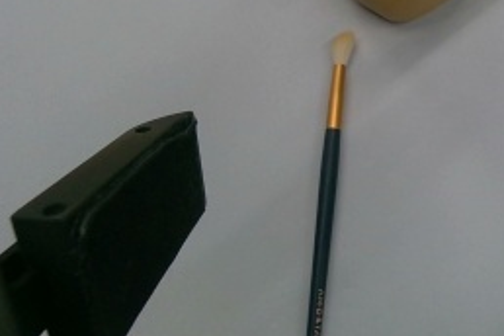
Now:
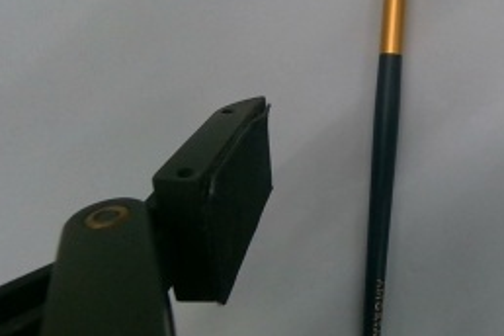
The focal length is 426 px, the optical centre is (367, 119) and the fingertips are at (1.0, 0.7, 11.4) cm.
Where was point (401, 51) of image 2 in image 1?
[341, 128]
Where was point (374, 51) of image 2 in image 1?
[321, 129]
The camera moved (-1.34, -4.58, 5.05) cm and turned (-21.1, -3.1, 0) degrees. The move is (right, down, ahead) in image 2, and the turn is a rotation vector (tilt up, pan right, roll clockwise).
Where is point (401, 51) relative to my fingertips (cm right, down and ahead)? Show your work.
Same point in image 1: (341, 128)
Lens distortion: small
Without the rotation = (341, 128) rotated by (21.1, 3.1, 0) degrees = (363, -35)
Shift in y = -35 - 51 = -86 px
Pixels from centre = -35 - 119 = -154 px
Depth = (focal length * move down - pixels from centre * move ahead) / shift = (426 * (-4.58) - (-154) * 5.05) / (-86) = (-1951.08 - (-777.7)) / (-86) = -1173.38 / (-86) = 13.6 cm
Right of the camera = (x - centre x) * depth / focal length = (401 - 367) * 13.6 / 426 = 1.1 cm
Down from the camera = (y - centre y) * depth / focal length = (51 - 119) * 13.6 / 426 = -2.2 cm
From the fingertips = (right, down, depth) - fingertips = (1.1, -2.2, 13.6) - (1.0, 0.7, 11.4) = (0.1, -2.9, 2.2) cm
Is that point where the fingertips would close? no
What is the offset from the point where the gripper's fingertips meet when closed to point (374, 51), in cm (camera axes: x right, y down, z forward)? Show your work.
Same point in image 1: (321, 129)
Lens distortion: small
Without the rotation = (321, 129) rotated by (21.1, 3.1, 0) degrees = (342, -34)
Shift in y = -34 - 51 = -85 px
Pixels from centre = -34 - 119 = -153 px
Depth = (focal length * move down - pixels from centre * move ahead) / shift = (426 * (-4.58) - (-153) * 5.05) / (-85) = (-1951.08 - (-772.65)) / (-85) = -1178.43 / (-85) = 13.9 cm
Right of the camera = (x - centre x) * depth / focal length = (374 - 367) * 13.9 / 426 = 0.2 cm
Down from the camera = (y - centre y) * depth / focal length = (51 - 119) * 13.9 / 426 = -2.2 cm
From the fingertips = (right, down, depth) - fingertips = (0.2, -2.2, 13.9) - (1.0, 0.7, 11.4) = (-0.8, -2.9, 2.5) cm
Is that point where the fingertips would close? no
